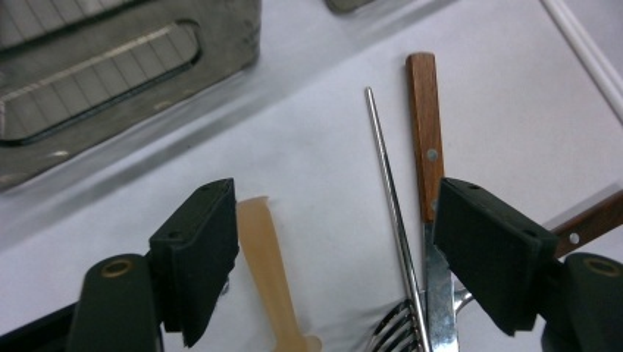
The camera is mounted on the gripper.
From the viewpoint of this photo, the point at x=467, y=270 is 3.4 in away.
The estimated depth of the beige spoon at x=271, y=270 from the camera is 6.0 in.
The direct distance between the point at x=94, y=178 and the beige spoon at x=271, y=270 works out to 3.9 in.
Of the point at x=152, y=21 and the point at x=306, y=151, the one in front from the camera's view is the point at x=152, y=21.
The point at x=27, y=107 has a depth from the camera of 4.3 in.
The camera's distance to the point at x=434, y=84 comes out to 7.2 in.
